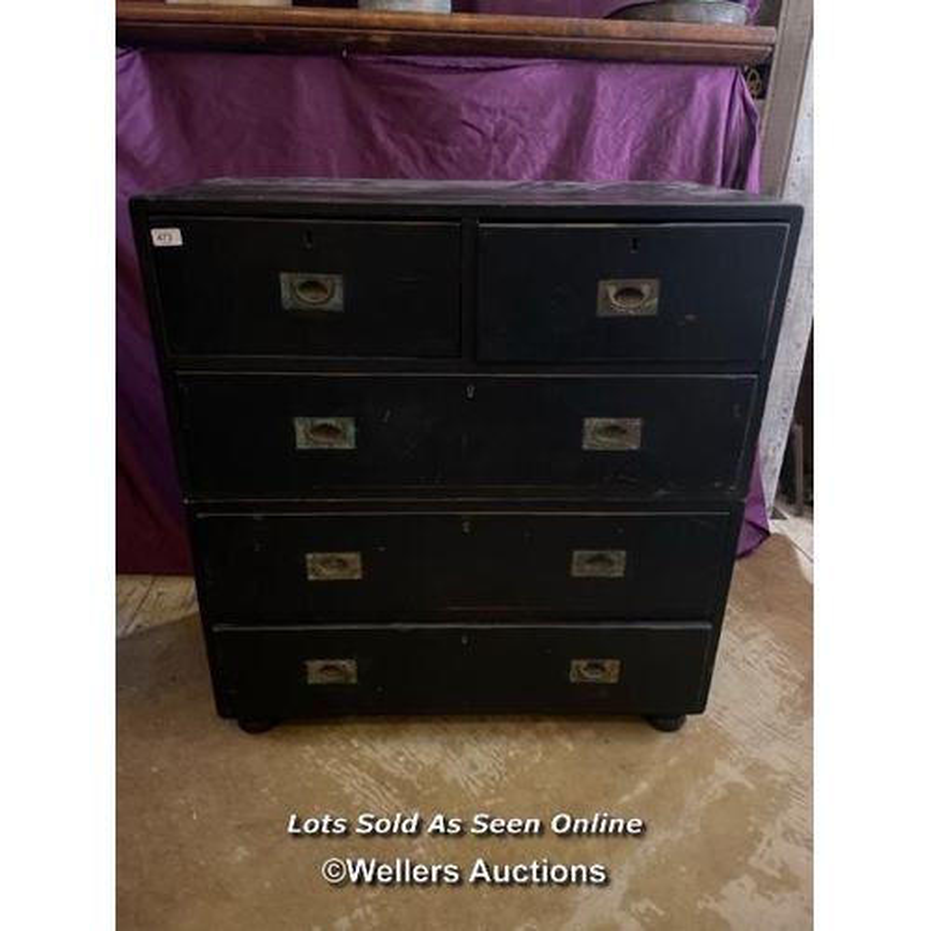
How much distance separates the camera from the brass recessed drawer handle at pixel (311, 291) in m?

1.30 m

How much distance separates the camera from the drawer front at pixel (464, 431) in m?

1.38 m

How much distance separates the camera from pixel (298, 429) in m?

1.37 m

How much distance separates the camera from pixel (580, 779) in m?

1.51 m

How much distance separates the camera from pixel (421, 786) in m?

1.49 m

How much distance separates the camera from pixel (615, 652) in m?

1.53 m

What's the length of the vector from the drawer front at pixel (464, 431) to the brass recessed drawer handle at pixel (311, 291) in m?

0.30 m

Calculate the distance from pixel (421, 786) to pixel (580, 779). Answer in m.

0.26 m

